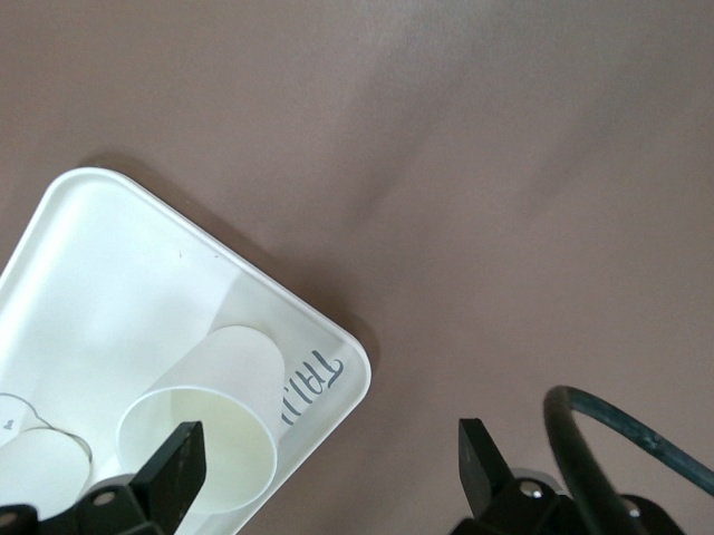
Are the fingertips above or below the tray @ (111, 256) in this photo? below
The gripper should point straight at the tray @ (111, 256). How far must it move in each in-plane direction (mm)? 138 to the left / 56 up
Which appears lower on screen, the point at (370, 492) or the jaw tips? the point at (370, 492)
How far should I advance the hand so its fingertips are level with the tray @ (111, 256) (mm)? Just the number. 103
